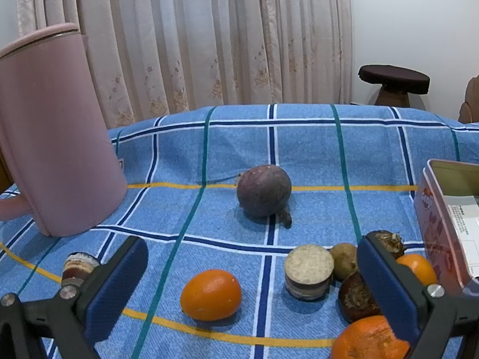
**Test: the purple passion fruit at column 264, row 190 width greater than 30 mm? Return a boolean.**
True

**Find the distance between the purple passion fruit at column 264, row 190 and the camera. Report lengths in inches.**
8.3 in

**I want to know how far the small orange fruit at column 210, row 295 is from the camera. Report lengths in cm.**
13.7 cm

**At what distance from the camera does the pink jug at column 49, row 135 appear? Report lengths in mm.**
181 mm

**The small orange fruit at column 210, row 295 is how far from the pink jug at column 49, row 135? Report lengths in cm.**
20.3 cm

